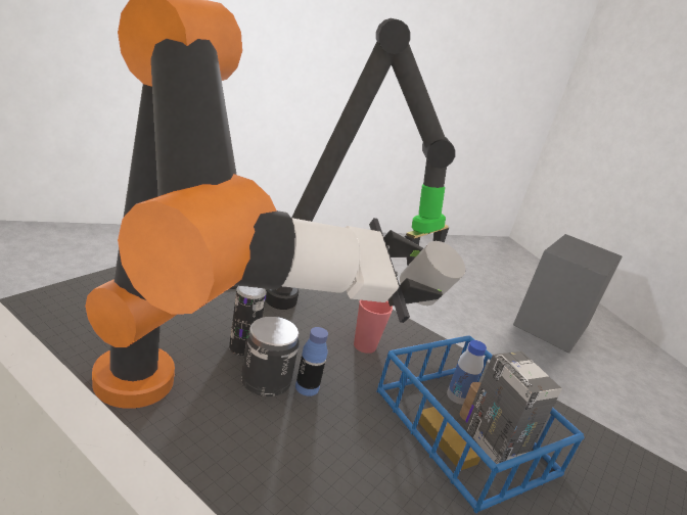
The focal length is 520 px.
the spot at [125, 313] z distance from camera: 72 centimetres
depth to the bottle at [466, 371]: 94 centimetres
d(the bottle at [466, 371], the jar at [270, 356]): 36 centimetres
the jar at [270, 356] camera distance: 84 centimetres
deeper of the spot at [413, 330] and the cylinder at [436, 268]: the spot at [413, 330]
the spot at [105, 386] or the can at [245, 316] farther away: the can at [245, 316]
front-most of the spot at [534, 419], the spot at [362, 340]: the spot at [534, 419]
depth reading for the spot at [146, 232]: 40 centimetres
